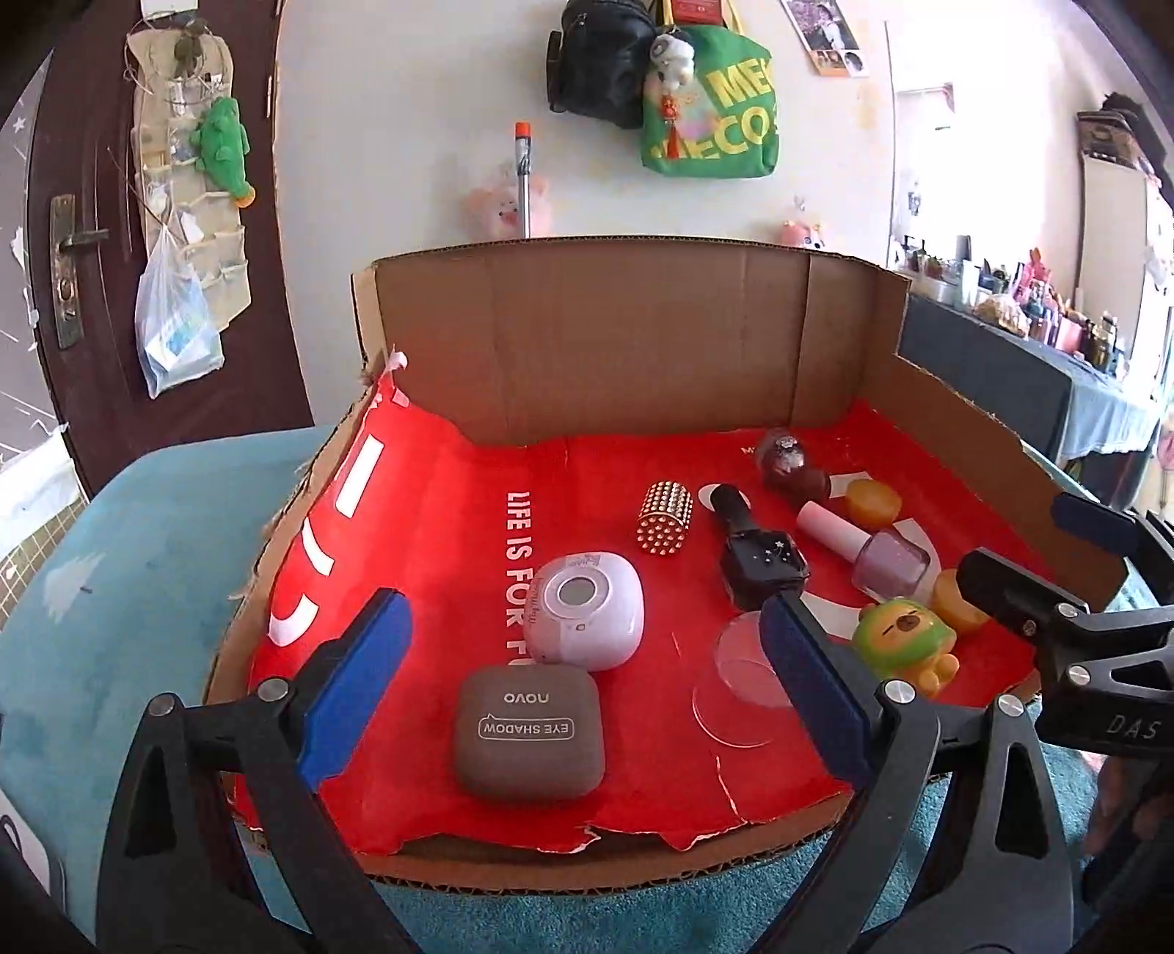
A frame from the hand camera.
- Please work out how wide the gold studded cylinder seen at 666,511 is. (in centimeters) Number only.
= 2.4
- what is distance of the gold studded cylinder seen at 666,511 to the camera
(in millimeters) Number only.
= 209
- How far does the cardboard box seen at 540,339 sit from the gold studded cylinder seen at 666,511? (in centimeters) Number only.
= 13.5
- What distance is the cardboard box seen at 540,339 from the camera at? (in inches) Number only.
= 10.7
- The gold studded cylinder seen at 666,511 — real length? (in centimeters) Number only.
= 3.8
